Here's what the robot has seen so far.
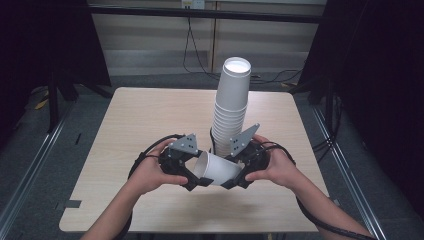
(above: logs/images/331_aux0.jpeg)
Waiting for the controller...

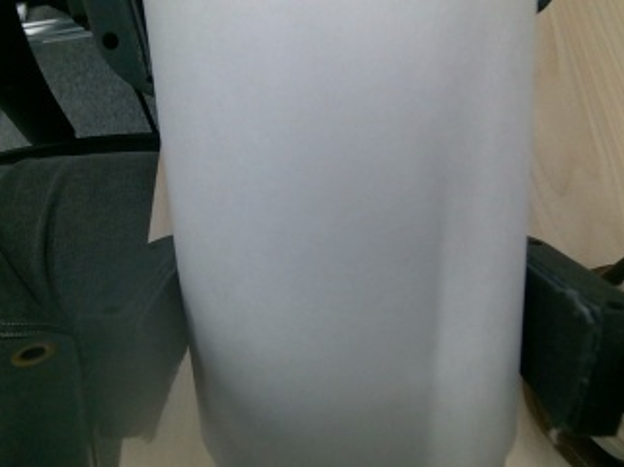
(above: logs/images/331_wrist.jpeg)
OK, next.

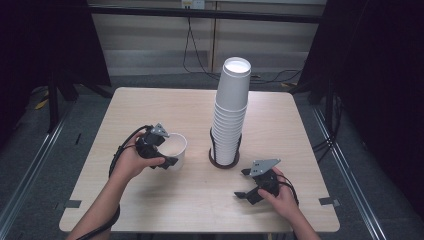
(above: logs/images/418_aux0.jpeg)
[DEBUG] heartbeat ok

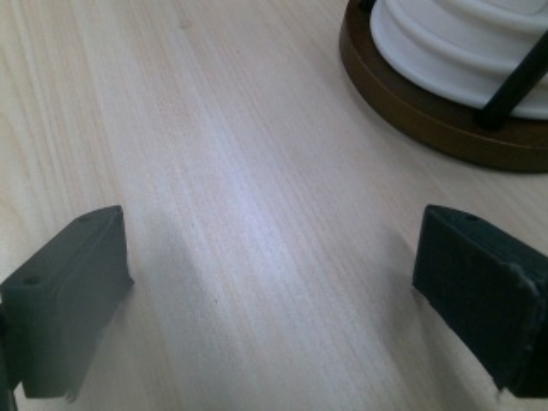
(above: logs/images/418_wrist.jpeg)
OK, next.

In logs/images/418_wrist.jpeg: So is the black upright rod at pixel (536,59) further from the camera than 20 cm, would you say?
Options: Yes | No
No
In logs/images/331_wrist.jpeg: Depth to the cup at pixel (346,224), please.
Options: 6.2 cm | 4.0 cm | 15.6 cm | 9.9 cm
6.2 cm
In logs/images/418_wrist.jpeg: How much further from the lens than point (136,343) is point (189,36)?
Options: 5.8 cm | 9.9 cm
5.8 cm
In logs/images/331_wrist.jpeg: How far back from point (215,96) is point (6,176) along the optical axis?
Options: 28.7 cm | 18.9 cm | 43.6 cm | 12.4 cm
28.7 cm
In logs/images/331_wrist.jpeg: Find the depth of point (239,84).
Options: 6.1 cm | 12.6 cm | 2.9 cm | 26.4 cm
6.1 cm
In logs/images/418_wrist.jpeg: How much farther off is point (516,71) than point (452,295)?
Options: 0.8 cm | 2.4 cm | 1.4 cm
2.4 cm
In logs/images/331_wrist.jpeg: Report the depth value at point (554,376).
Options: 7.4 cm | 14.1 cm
7.4 cm
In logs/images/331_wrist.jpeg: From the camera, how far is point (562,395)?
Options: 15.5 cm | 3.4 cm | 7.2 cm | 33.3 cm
7.2 cm
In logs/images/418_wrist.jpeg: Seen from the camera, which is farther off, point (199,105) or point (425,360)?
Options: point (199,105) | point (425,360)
point (199,105)
